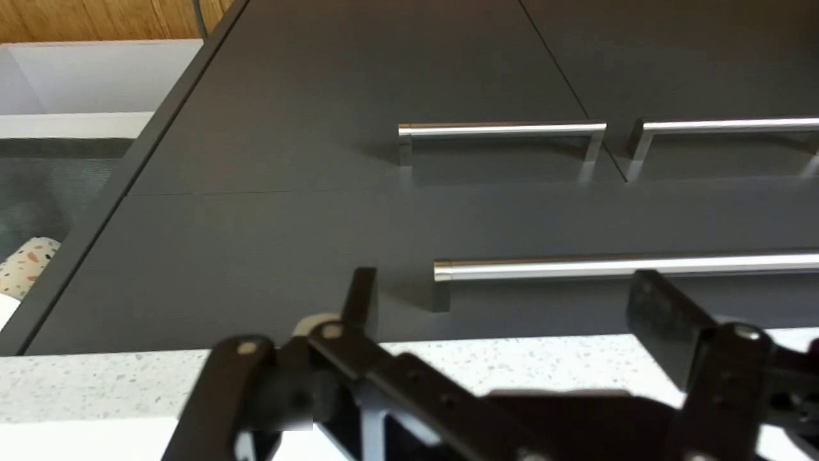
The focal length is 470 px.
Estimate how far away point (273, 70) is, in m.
0.547
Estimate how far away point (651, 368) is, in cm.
24.1
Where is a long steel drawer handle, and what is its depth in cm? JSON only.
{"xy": [797, 123], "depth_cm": 39.0}
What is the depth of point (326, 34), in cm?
61.2
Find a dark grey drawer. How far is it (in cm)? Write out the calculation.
Pixel: (331, 71)
Opposite edges: (190, 97), (570, 91)
Size in pixels = sqrt((570 - 190)^2 + (97 - 91)^2) = 380 px
Real size ≈ 40.7 cm
Distance = focal length * real size / size in pixels = 470 * 40.7 / 380 = 50.3 cm
